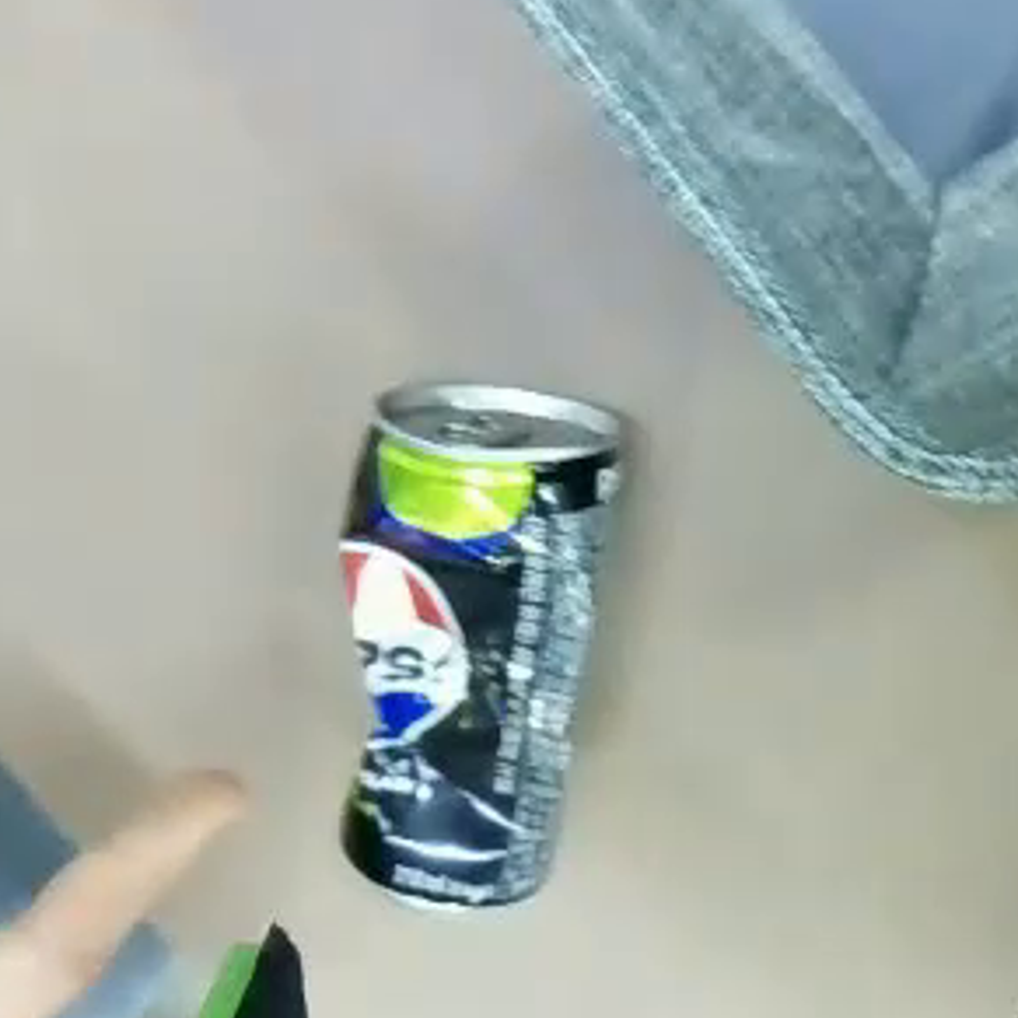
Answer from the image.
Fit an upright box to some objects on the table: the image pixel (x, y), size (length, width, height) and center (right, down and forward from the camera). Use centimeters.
- black soda can: [474, 543]; [10.4, 5.1, 4.7]; [-0.6, 2.9, 27.5] cm

